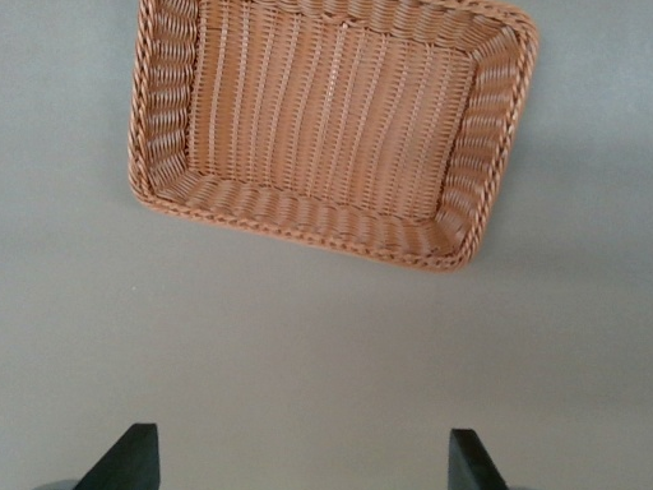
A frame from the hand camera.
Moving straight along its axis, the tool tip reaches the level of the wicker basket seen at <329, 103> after 35.2 cm.
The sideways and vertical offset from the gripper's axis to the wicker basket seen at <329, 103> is 0.4 cm right and 19.8 cm up.
